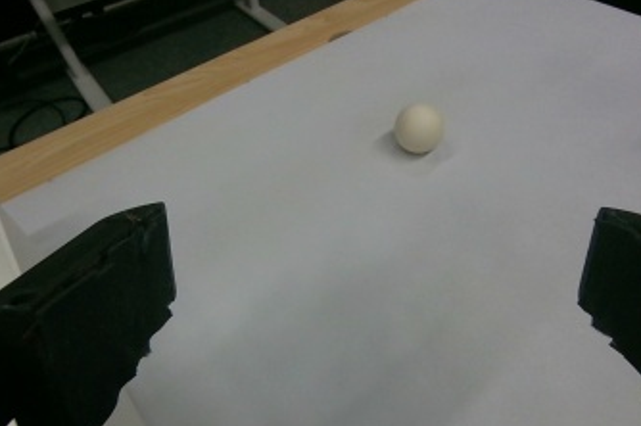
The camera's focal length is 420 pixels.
(1) Would a ruler show the cream-white ball seen at [421, 123] as wider than 1.5 cm? True or false?
Solution: true
(2) What's the depth of the cream-white ball seen at [421, 123] in this frame? Use a full sentence.
Solution: The picture puts the cream-white ball seen at [421, 123] at a depth of 32.6 cm.
